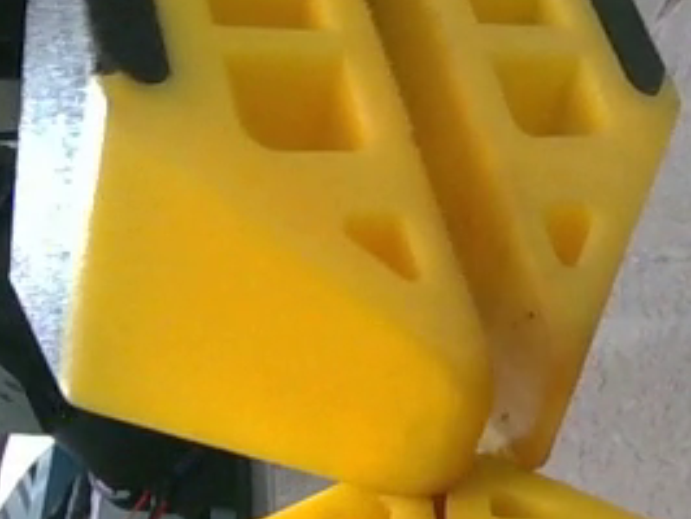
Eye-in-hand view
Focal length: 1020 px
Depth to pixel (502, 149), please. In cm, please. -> 9 centimetres.
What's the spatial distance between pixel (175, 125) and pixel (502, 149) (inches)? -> 1 inch.
